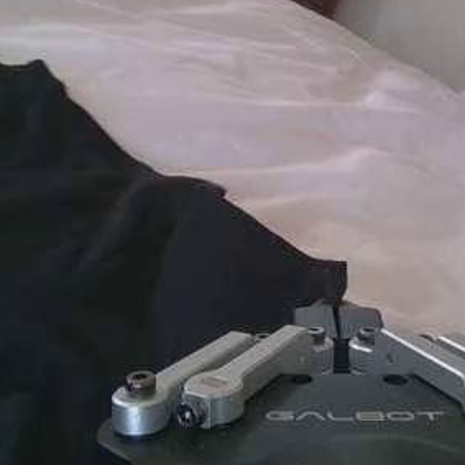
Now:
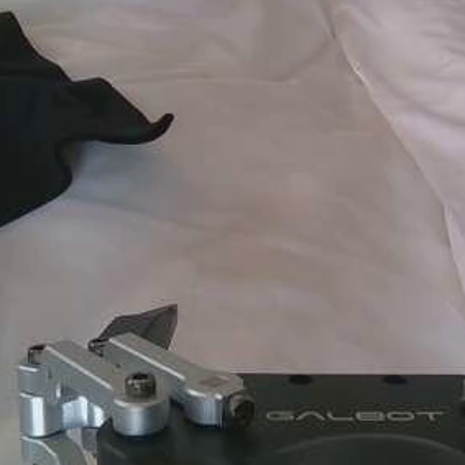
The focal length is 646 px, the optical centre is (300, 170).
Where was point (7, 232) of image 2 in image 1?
out of view
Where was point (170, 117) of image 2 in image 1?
hidden
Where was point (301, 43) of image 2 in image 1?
out of view
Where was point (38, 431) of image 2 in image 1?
out of view
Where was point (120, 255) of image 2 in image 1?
out of view
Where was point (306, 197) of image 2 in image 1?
out of view
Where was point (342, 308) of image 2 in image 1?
out of view
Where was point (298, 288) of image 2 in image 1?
out of view
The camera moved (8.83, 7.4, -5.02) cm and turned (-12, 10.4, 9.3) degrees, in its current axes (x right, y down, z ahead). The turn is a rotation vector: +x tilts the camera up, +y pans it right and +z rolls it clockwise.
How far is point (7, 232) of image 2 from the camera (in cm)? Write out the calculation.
In image 1: out of view, so can't triangulate
Depth by eye: about 25.2 cm
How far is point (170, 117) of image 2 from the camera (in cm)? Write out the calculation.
In image 1: hidden, so can't triangulate
Depth by eye: about 32.1 cm
